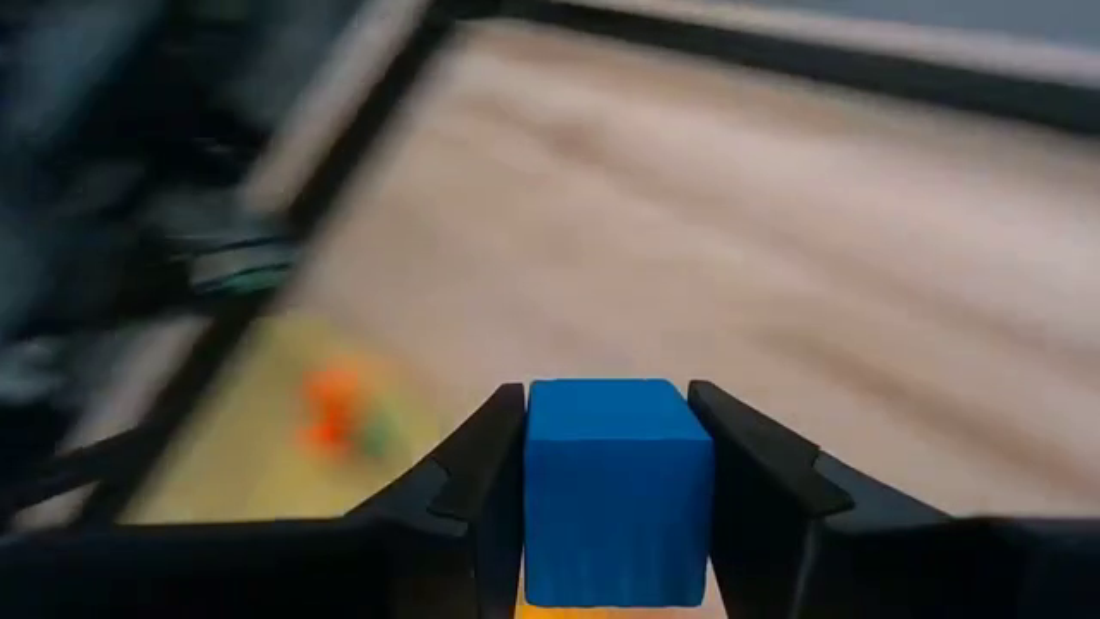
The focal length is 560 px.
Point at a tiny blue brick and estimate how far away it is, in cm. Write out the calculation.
Location: (621, 449)
Edge pixels: (525, 493), (712, 493)
Size in the image = 712 - 525 = 187 px
Real size ≈ 2.7 cm
Distance = focal length * real size / size in the image = 560 * 2.7 / 187 = 8.1 cm
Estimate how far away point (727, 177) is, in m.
0.319
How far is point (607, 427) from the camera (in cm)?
8.4
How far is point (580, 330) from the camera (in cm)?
33.4
